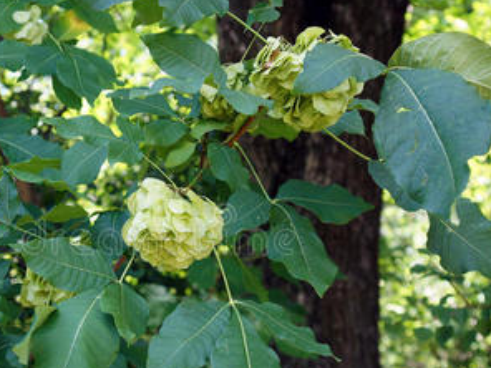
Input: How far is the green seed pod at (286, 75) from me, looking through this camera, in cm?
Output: 58.7
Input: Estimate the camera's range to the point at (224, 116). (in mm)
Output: 653
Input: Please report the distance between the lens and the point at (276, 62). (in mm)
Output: 589
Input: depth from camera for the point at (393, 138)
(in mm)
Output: 543
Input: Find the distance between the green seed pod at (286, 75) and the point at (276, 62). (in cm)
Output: 1.1
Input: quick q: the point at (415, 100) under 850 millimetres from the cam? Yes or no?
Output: yes
